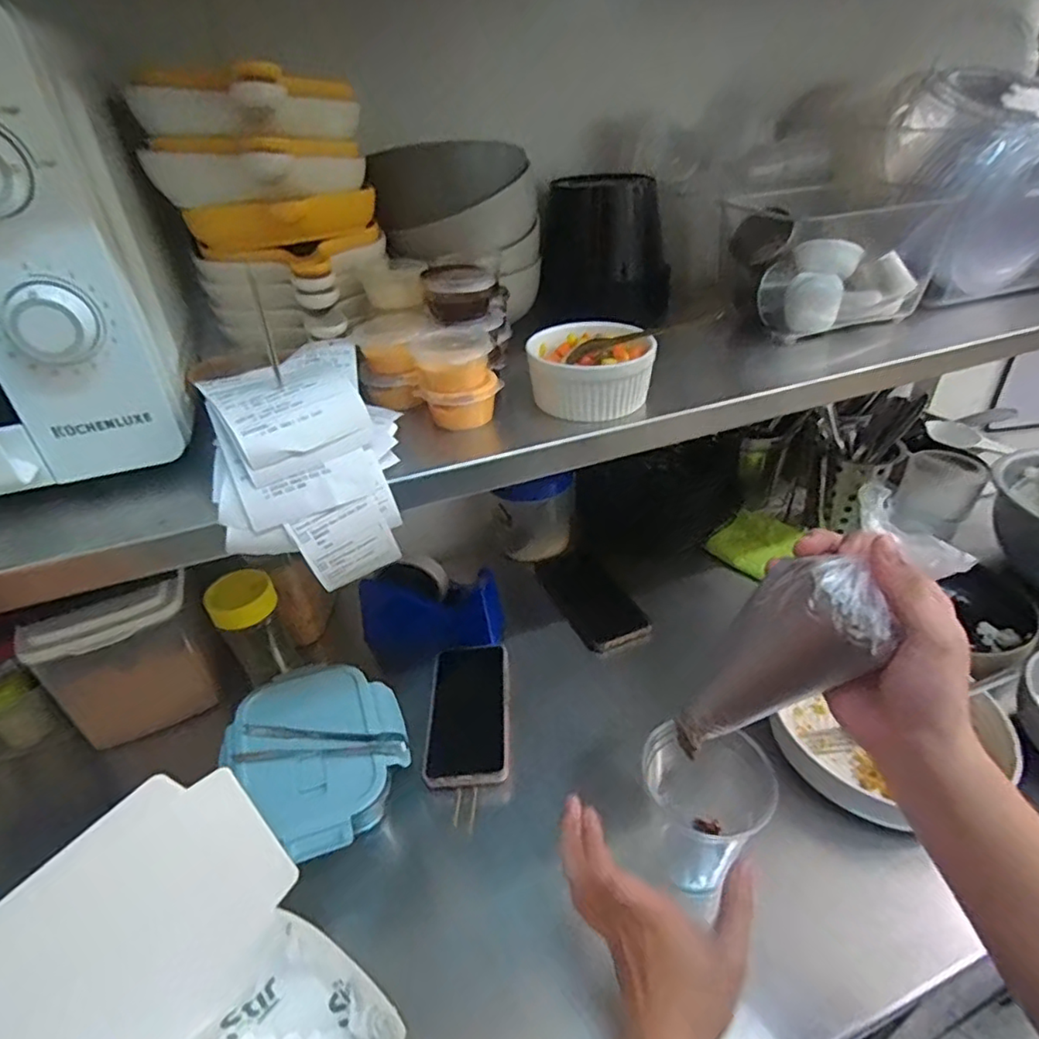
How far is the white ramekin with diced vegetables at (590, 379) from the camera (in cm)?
48.9
